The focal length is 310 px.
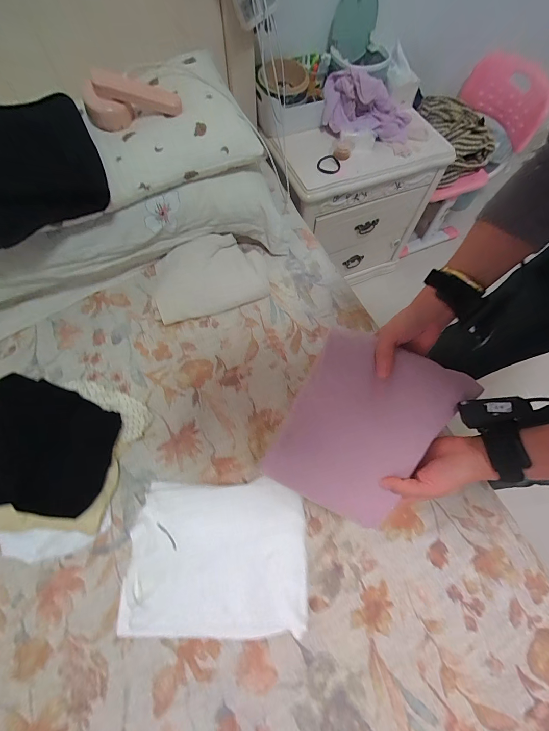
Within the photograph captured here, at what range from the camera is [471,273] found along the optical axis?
379 millimetres

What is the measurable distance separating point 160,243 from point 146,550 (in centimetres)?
57.6

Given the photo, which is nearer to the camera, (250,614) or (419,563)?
(250,614)

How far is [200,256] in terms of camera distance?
0.69 metres

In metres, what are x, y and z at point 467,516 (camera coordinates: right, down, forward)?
(0.324, 0.253, 0.516)

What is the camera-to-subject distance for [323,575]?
1.582 ft

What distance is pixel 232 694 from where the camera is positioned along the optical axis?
430 millimetres

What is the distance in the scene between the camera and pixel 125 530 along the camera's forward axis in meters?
0.51

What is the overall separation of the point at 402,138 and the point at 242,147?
661 mm

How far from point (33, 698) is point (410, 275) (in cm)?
172.8

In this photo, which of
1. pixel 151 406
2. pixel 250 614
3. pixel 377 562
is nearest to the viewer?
pixel 250 614

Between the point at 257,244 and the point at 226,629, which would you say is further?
the point at 257,244

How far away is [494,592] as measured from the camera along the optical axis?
47.7 cm

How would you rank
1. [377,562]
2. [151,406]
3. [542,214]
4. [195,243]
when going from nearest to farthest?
[542,214]
[377,562]
[151,406]
[195,243]

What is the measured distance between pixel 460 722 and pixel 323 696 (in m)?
0.19

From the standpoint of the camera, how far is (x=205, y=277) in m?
0.69

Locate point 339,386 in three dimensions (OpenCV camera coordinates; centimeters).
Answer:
(8.5, 2.7, 40.2)

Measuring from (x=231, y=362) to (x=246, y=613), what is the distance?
412 mm

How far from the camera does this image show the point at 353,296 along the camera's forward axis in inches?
27.82

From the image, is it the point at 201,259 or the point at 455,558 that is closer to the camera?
the point at 455,558

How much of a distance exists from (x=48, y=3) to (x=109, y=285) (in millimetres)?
472

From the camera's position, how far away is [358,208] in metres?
0.96

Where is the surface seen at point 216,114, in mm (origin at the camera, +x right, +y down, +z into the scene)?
(-107, -466, 570)
